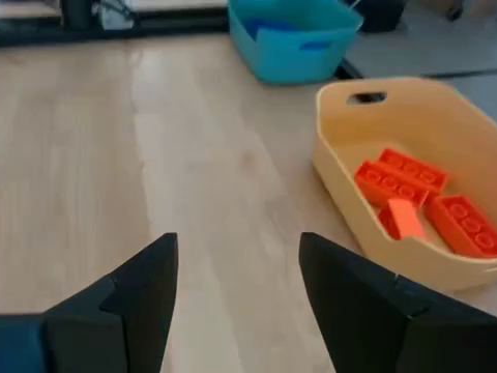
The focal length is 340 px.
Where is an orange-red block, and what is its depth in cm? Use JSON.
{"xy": [470, 234], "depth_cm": 27.7}
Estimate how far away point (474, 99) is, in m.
1.93
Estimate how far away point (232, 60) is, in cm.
50.1
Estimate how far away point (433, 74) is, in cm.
209.9
